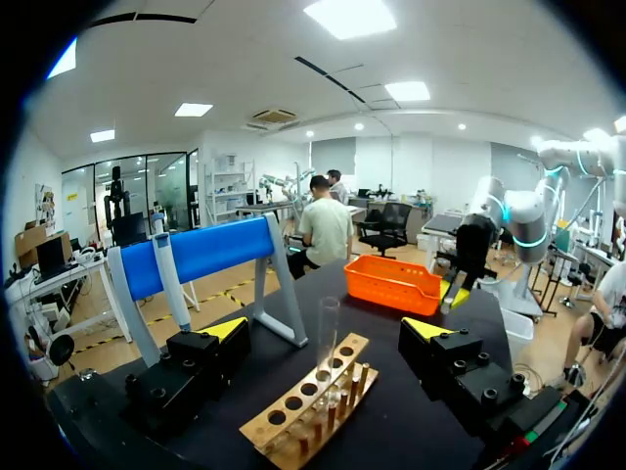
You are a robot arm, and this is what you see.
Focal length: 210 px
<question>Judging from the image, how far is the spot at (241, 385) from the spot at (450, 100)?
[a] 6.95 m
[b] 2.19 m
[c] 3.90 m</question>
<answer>c</answer>
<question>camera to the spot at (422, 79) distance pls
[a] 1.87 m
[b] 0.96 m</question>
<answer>a</answer>
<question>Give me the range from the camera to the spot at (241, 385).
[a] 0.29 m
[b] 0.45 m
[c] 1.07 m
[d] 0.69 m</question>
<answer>a</answer>
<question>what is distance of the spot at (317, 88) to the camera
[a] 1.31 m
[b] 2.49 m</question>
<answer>b</answer>
